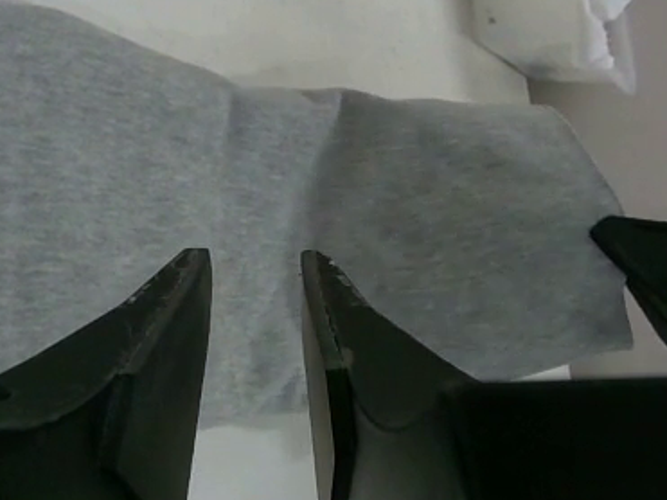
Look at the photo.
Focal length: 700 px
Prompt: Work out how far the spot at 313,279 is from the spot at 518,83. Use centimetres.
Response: About 69.2 cm

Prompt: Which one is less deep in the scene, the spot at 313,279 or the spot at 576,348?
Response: The spot at 313,279

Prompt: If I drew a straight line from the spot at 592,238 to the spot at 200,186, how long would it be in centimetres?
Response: About 17.4 cm

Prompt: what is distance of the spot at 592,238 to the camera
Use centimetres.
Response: About 31.8 cm

